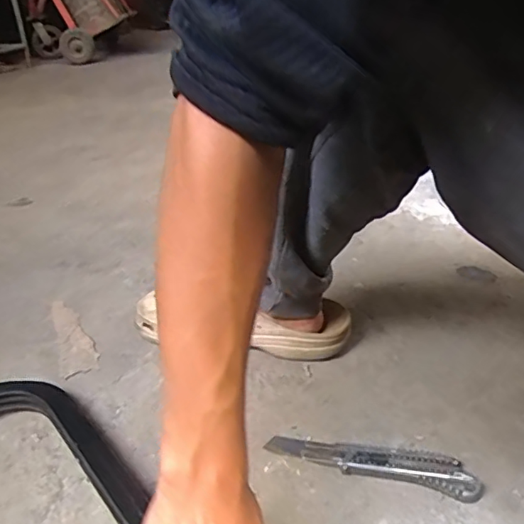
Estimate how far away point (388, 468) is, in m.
0.461
